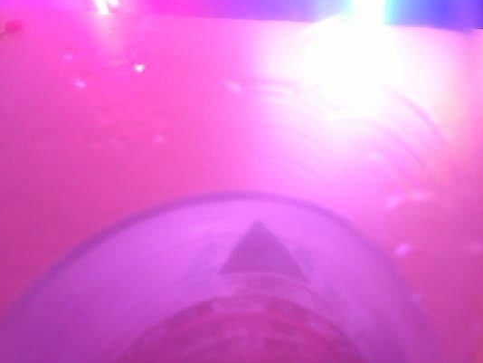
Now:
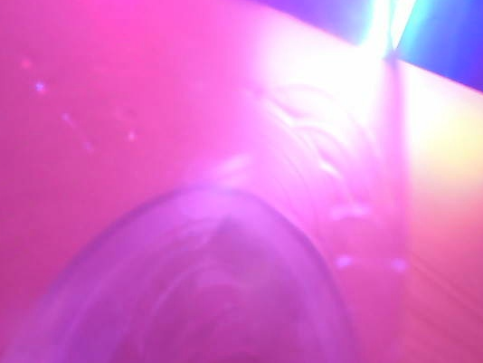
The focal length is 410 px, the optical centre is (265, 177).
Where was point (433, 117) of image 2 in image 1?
[400, 60]
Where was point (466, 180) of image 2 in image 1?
[440, 103]
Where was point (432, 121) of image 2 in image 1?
[399, 64]
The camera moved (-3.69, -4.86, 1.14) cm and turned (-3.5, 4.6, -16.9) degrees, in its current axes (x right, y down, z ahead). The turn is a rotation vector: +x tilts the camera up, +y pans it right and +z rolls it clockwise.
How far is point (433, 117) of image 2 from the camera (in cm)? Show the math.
Match in image 1: (400, 60)
Lens distortion: small
Without the rotation = (400, 60) rotated by (3.5, -4.6, 16.9) degrees = (398, 76)
Disparity in y = 76 - 117 = -41 px
Pixels from centre = 76 - 177 = -101 px
Depth = (focal length * move down - pixels from centre * move ahead) / disparity = (410 * (-4.86) - (-101) * 1.14) / (-41) = (-1992.6 - (-115.14)) / (-41) = -1877.46 / (-41) = 45.8 cm
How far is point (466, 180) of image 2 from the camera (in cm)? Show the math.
Match in image 1: (440, 103)
Lens distortion: small
Without the rotation = (440, 103) rotated by (3.5, -4.6, 16.9) degrees = (421, 128)
Disparity in y = 128 - 180 = -52 px
Pixels from centre = 128 - 177 = -49 px
Depth = (focal length * move down - pixels from centre * move ahead) / disparity = (410 * (-4.86) - (-49) * 1.14) / (-52) = (-1992.6 - (-55.86)) / (-52) = -1936.74 / (-52) = 37.2 cm
